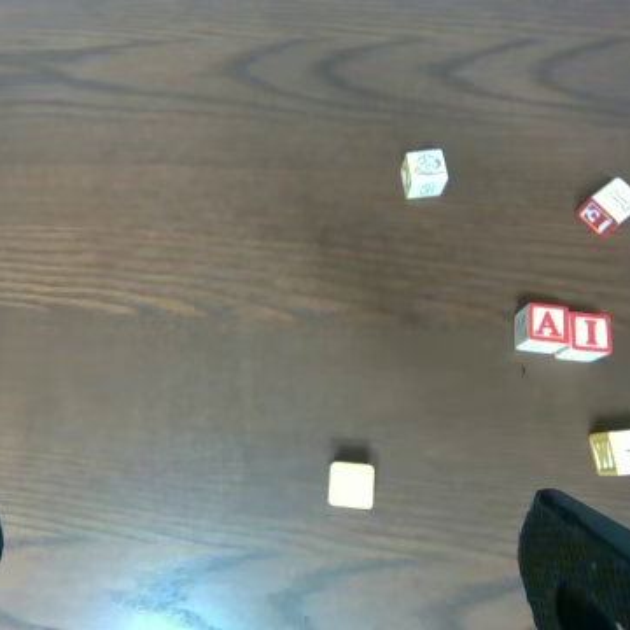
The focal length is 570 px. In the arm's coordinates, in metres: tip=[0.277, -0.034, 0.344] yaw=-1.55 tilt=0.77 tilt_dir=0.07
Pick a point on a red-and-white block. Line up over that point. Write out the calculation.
Red-and-white block: pixel (543, 317)
Where the gripper would land: (275, 504)
Offset right in the image ≈ 0.202 m
Offset up in the image ≈ 0.135 m
Image right, in the arm's axes = (cos(yaw), sin(yaw)) = (cos(-1.55), sin(-1.55)) = (0.021, -1.000)
Image up, in the arm's axes = (-sin(yaw), cos(yaw)) = (1.000, 0.021)
Move = offset right · image right + offset up · image up = 0.202 · (0.021, -1.000) + 0.135 · (1.000, 0.021) = (0.139, -0.199) m
Goal = tip + move = (0.277, -0.034) + (0.139, -0.199) = (0.416, -0.233) m
Length of the move = √(0.139² + (-0.199)²) = 0.243 m
Lined up before moving (within 0.02 m)? 0.243 ≥ 0.02, so no
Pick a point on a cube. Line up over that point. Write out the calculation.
Cube: pixel (422, 165)
Where the gripper would land: (275, 504)
Offset right in the image ≈ 0.124 m
Offset up in the image ≈ 0.267 m
Image right, in the arm's axes = (cos(yaw), sin(yaw)) = (cos(-1.55), sin(-1.55)) = (0.021, -1.000)
Image up, in the arm's axes = (-sin(yaw), cos(yaw)) = (1.000, 0.021)
Move = offset right · image right + offset up · image up = 0.124 · (0.021, -1.000) + 0.267 · (1.000, 0.021) = (0.270, -0.118) m
Goal = tip + move = (0.277, -0.034) + (0.270, -0.118) = (0.547, -0.152) m
Length of the move = √(0.270² + (-0.118)²) = 0.295 m
Lined up before moving (within 0.02 m)? 0.295 ≥ 0.02, so no
